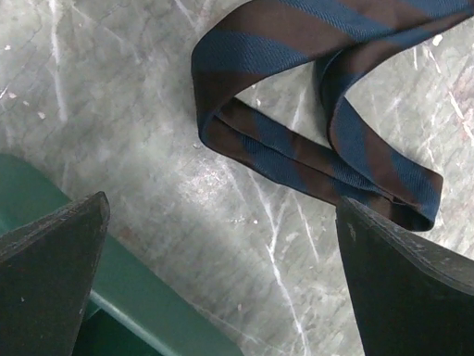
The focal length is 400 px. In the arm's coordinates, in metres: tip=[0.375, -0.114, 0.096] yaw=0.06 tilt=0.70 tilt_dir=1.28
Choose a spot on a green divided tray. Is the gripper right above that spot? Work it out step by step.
Green divided tray: pixel (146, 336)
Where the gripper would land: (185, 154)
Gap right in the image ≈ -0.029 m
Gap up in the image ≈ -0.049 m
Image right, in the arm's axes = (cos(yaw), sin(yaw)) = (cos(0.06), sin(0.06)) = (0.998, 0.060)
Image up, in the arm's axes = (-sin(yaw), cos(yaw)) = (-0.060, 0.998)
Move = gap right × image right + gap up × image up = -0.029 × (0.998, 0.060) + (-0.049) × (-0.060, 0.998) = (-0.026, -0.051) m
Goal = tip + move = (0.375, -0.114) + (-0.026, -0.051) = (0.349, -0.165) m
Distance to move = √((-0.026)² + (-0.051)²) = 0.057 m
Lined up (within 0.02 m)? 0.057 ≥ 0.02, so no
